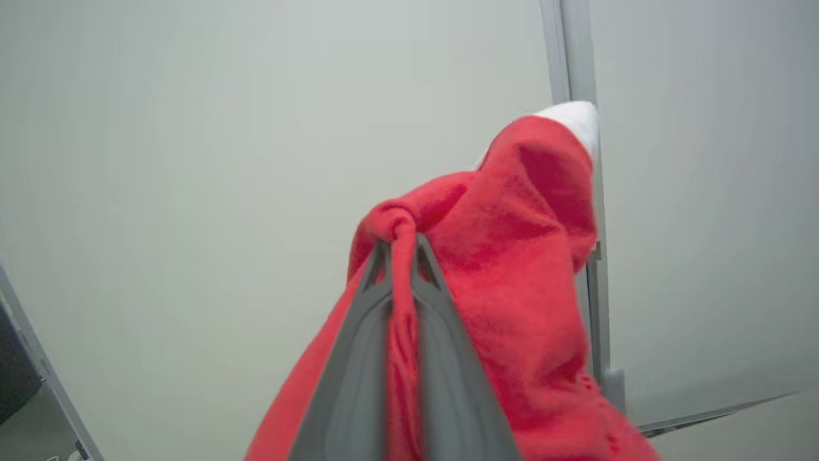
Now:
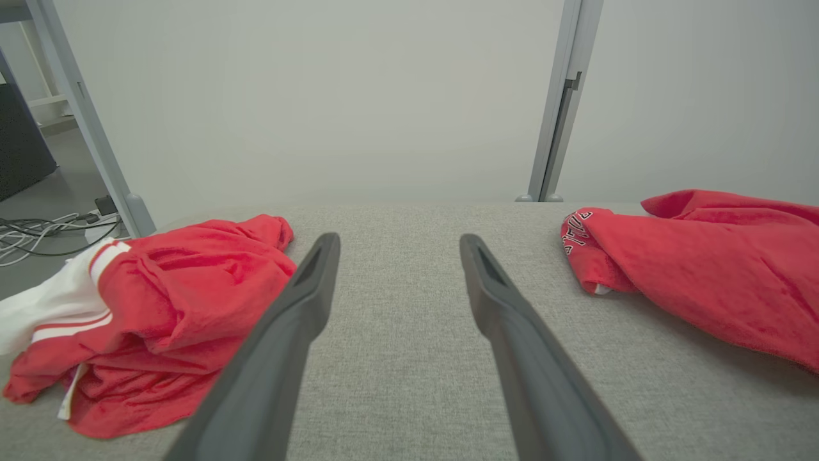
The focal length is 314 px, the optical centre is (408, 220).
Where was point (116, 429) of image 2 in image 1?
out of view
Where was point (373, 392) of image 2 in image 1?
out of view
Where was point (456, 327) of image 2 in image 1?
out of view
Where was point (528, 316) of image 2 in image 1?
on the gripper
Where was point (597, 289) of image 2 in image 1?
out of view
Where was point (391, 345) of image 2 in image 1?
out of view
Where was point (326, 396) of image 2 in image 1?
out of view
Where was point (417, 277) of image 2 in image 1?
out of view
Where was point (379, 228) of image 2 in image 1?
out of view
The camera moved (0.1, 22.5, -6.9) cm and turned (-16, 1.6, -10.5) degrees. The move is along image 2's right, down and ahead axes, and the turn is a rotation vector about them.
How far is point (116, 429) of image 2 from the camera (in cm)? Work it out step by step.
Same point in image 1: out of view, so can't triangulate
Depth by eye ≈ 17.2 cm
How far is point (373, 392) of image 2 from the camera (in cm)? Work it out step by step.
Same point in image 1: out of view, so can't triangulate
Depth by eye ≈ 19.2 cm
